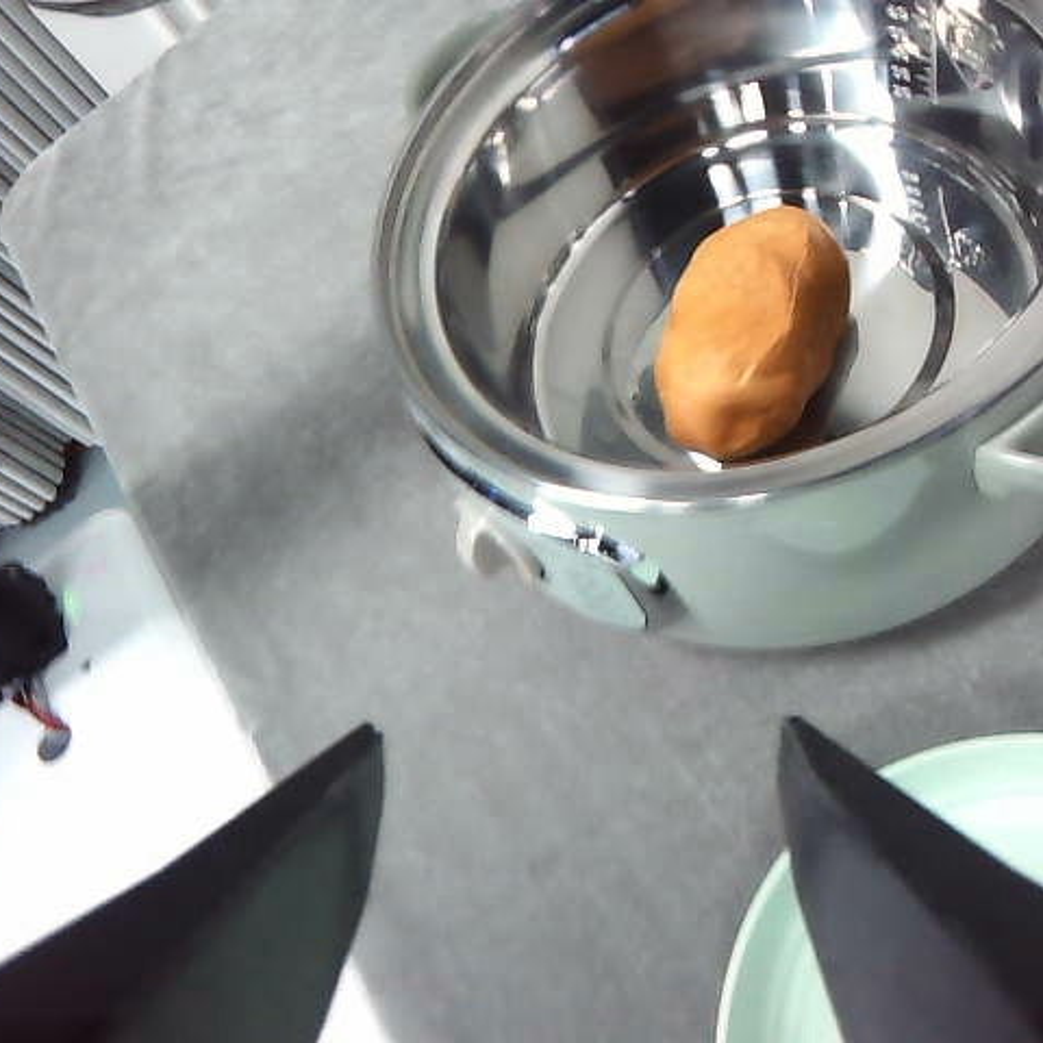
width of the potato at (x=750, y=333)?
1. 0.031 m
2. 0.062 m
2
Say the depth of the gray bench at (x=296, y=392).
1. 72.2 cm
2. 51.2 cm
2
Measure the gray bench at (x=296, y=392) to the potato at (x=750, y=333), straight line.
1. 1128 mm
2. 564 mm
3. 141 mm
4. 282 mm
4
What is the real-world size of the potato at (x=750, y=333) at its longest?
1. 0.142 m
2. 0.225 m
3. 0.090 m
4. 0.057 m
3
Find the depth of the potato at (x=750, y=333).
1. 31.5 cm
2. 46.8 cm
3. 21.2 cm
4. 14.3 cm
1
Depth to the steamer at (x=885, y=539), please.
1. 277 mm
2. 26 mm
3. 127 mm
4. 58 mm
1
